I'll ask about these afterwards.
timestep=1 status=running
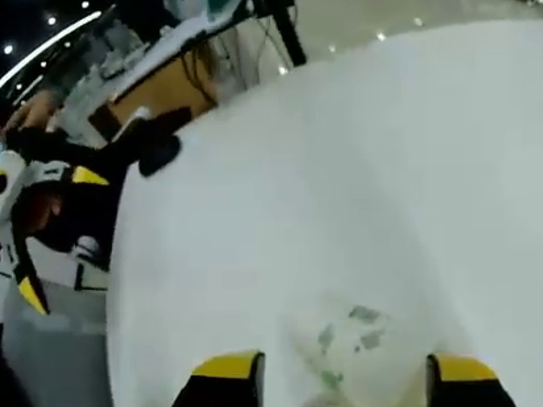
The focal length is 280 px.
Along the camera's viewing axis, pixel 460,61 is 32.5 centimeters out.
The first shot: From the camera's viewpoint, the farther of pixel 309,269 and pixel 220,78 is pixel 220,78.
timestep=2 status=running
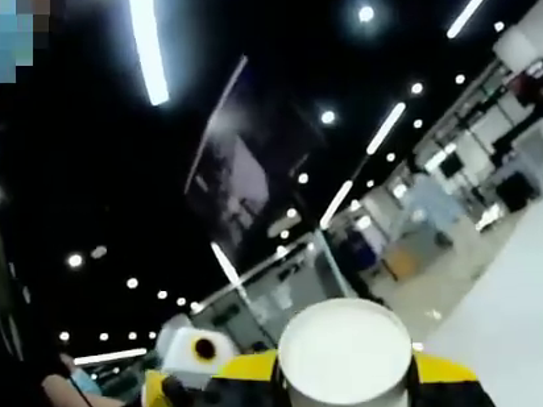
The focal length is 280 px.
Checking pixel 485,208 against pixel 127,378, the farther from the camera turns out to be pixel 127,378.
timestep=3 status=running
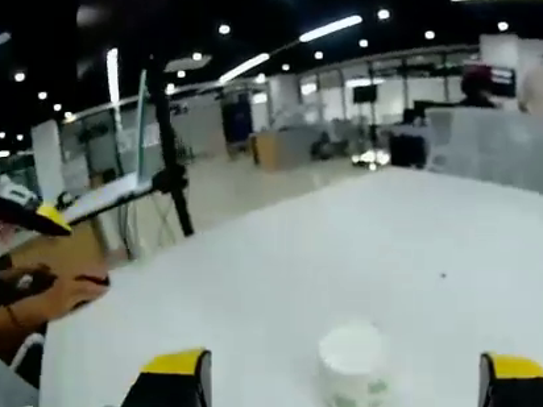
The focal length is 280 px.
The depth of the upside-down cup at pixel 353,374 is 14.5 centimeters.
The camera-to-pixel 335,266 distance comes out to 42.0 centimeters.
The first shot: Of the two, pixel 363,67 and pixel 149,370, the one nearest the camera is pixel 149,370.
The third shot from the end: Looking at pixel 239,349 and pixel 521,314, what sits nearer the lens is pixel 521,314.
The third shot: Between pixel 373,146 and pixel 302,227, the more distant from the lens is pixel 373,146.
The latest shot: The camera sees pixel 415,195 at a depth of 68.7 centimeters.
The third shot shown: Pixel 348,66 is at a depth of 515.2 centimeters.
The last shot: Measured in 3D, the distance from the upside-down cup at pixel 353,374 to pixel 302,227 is 45.3 centimeters.
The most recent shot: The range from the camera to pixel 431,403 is 16.4 centimeters.
